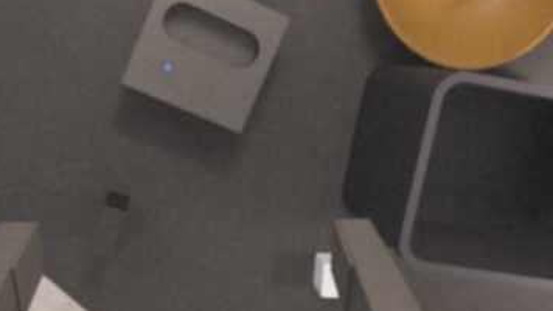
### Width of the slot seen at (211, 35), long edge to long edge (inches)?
~1.2 inches.

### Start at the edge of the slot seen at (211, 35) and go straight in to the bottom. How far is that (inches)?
~0.9 inches.

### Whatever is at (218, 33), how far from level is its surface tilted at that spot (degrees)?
~0 deg.

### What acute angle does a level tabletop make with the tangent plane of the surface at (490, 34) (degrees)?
~50 deg.

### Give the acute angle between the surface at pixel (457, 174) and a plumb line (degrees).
~90 deg.

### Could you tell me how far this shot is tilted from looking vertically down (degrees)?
~14 deg.

